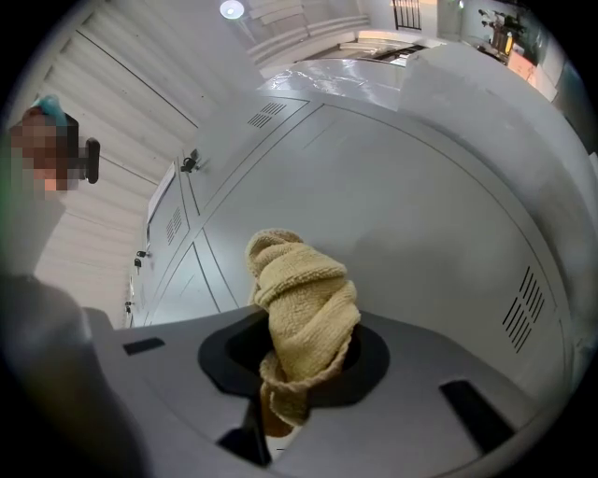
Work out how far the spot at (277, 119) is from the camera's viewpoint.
19.7 cm, roughly.
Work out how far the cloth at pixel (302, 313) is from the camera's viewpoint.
7.2 cm, roughly.
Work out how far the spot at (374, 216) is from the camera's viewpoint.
11.0 cm, roughly.
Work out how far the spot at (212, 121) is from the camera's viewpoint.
34.3 cm, roughly.
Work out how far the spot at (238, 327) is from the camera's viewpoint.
6.3 cm, roughly.
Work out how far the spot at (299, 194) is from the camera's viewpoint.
14.1 cm, roughly.
